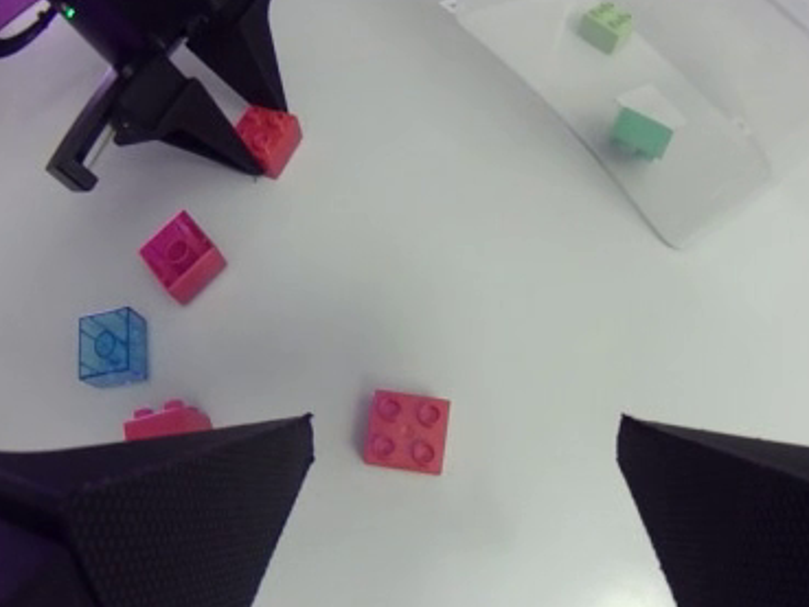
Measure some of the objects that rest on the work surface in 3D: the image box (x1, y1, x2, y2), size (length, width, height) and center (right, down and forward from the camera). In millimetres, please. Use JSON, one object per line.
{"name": "blue translucent toy brick", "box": [79, 307, 149, 388], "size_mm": [34, 33, 23], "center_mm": [-142, 24, 216]}
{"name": "pink toy brick", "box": [140, 210, 226, 305], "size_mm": [38, 32, 23], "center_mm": [-111, -21, 234]}

